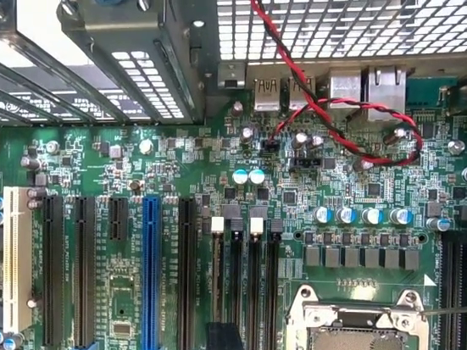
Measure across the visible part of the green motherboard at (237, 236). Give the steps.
Physical size ≈ 24.9 cm
Opposite edges: (32, 263), (458, 207)
Apparent size = √((458 − 32)² + (263 − 207)²) = 430 px
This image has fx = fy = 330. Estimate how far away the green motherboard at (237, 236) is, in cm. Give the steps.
Distance = focal length × physical size / apparent size = 330 × 24.9 / 430 = 19.1 cm
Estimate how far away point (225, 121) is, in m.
0.194
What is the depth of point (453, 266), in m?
0.176
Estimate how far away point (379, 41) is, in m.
0.134
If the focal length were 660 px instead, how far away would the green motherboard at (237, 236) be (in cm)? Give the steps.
Distance = focal length × physical size / apparent size = 660 × 24.9 / 430 = 38.2 cm
